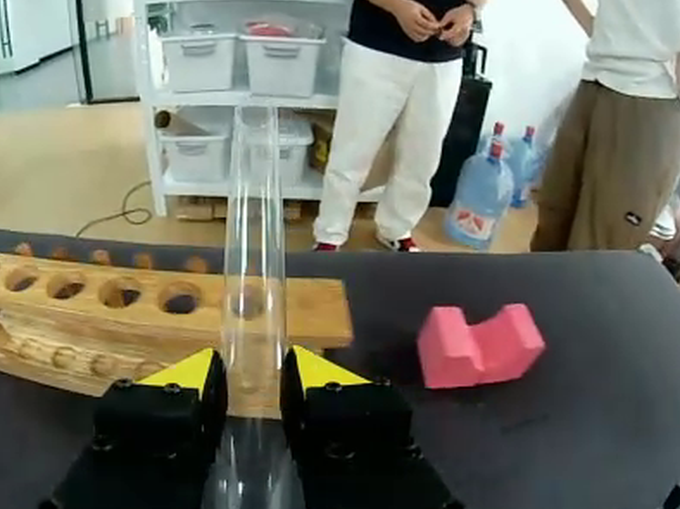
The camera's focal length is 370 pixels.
The tube at pixel 249,266 is how far from pixel 568,133, in cm? Format: JSON
Answer:
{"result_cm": 95.8}
Length of the straight line joining pixel 446,299 and pixel 375,142, in cm? Format: JSON
Answer:
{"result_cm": 94.7}
Check: the tube at pixel 249,266 nearer than 4.6 centimeters to camera? Format: JSON
Answer:
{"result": false}
how far away is pixel 295,340 from the camera in this shot
(Unit: cm) Format: JSON
Answer:
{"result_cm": 14.8}
Which one's further back, pixel 209,149 or pixel 446,299? Format: JSON
Answer:
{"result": "pixel 209,149"}
distance from camera to pixel 375,142, in cm? Format: JSON
Answer:
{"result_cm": 116.0}
Work out how far pixel 107,235 is from the camera's viewpoint. (Unit: cm) Format: JSON
Answer:
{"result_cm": 137.6}
